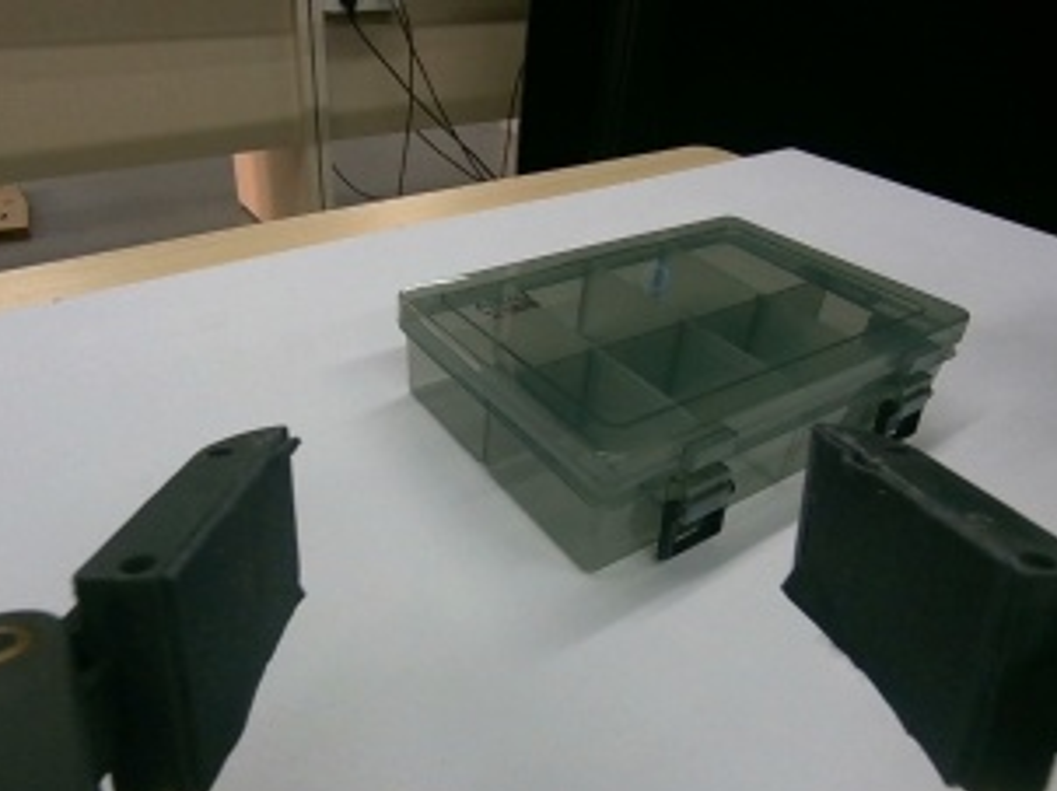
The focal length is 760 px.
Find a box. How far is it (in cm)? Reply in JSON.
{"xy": [677, 358], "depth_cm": 31.4}
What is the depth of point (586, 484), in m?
0.229
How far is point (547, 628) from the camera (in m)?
0.235
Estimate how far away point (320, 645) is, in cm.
22.4
